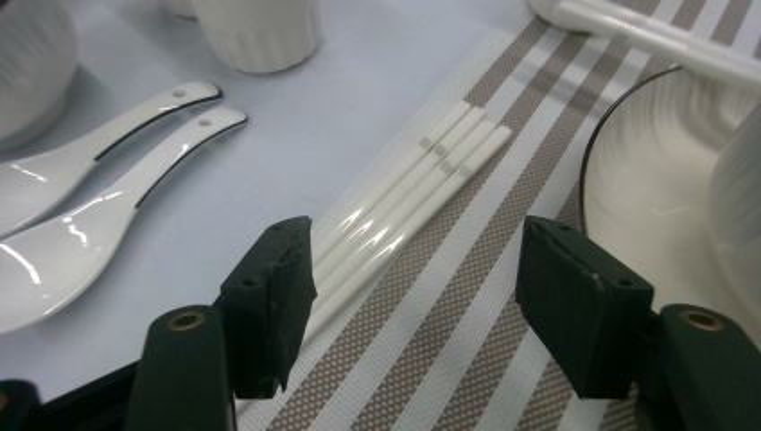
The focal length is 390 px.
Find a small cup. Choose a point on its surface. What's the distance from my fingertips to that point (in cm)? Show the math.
Where the fingertips would meet: pixel (410, 238), depth: about 11.2 cm
Small cup: pixel (262, 31), depth: about 18.6 cm
Ahead = object depth - fingertip depth = 18.6 - 11.2 = 7.4 cm
Right of the fingertips: about -6.5 cm
Down from the fingertips: about -9.5 cm
Total distance = sqrt(ahead^2 + right^2 + down^2) = sqrt(7.4^2 + (-6.5)^2 + (-9.5)^2) = 13.7 cm
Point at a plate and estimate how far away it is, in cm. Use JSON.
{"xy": [661, 135], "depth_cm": 17.2}
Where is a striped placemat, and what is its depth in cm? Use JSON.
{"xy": [429, 360], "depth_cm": 14.1}
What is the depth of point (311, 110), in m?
0.200
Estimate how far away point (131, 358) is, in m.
0.143
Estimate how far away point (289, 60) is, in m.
0.206
